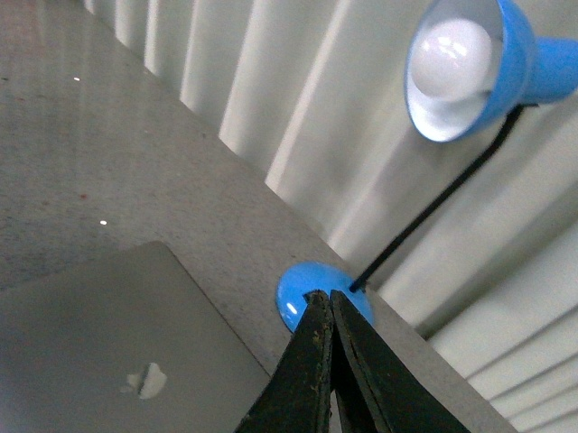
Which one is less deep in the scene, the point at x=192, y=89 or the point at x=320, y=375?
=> The point at x=320, y=375.
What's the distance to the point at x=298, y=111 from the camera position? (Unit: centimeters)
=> 54.9 centimetres.
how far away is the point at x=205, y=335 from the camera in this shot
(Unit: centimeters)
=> 39.1 centimetres.
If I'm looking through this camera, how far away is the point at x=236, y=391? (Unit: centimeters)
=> 35.9 centimetres.
